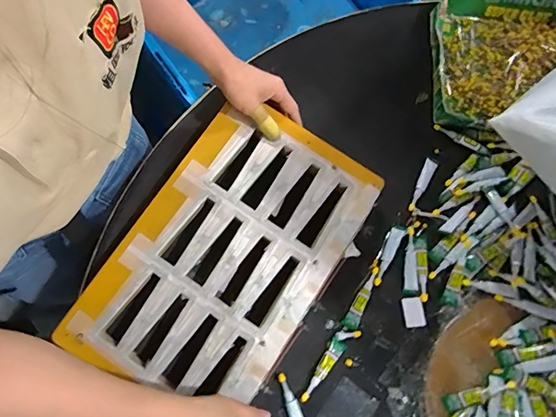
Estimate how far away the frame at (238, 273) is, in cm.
51.4
